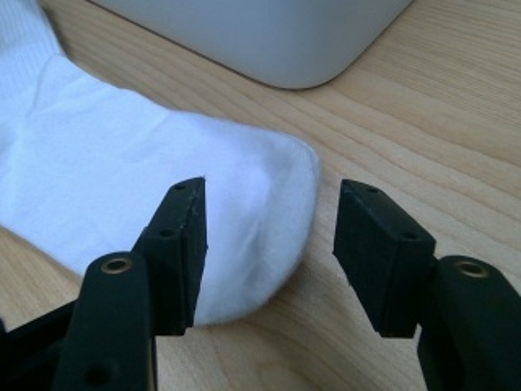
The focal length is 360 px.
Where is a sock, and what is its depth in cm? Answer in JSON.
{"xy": [51, 147], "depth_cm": 16.8}
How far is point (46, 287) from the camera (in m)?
0.14
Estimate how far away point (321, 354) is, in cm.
11.1
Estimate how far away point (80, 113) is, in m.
0.17
